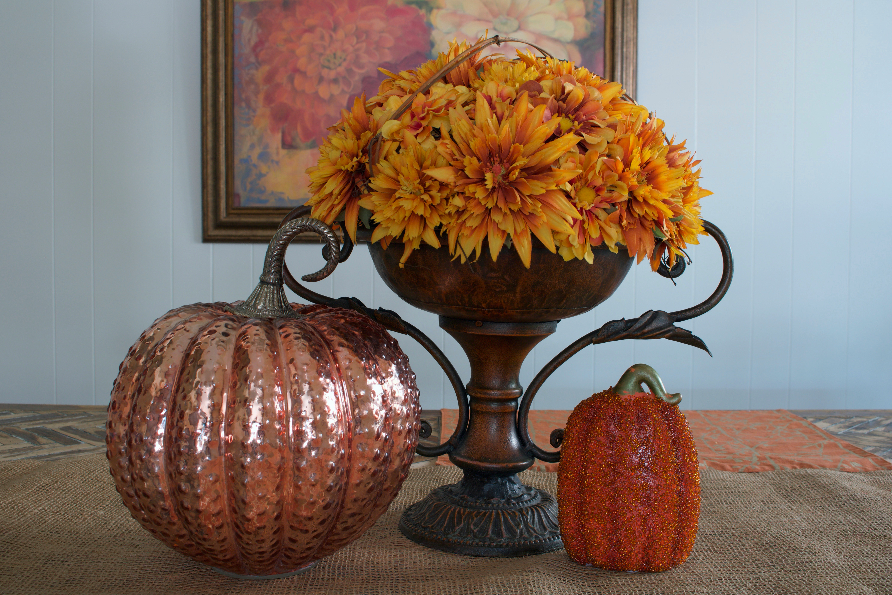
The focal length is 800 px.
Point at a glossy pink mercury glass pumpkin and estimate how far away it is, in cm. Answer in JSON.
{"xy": [261, 428], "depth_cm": 60.8}
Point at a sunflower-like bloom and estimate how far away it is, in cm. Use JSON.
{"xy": [504, 178], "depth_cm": 62.5}
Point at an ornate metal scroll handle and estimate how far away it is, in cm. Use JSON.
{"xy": [381, 318], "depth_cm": 80.9}
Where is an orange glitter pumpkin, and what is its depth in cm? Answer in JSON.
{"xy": [629, 478], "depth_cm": 67.9}
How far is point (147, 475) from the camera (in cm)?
62.6
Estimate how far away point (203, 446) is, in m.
0.607
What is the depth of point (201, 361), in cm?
62.4
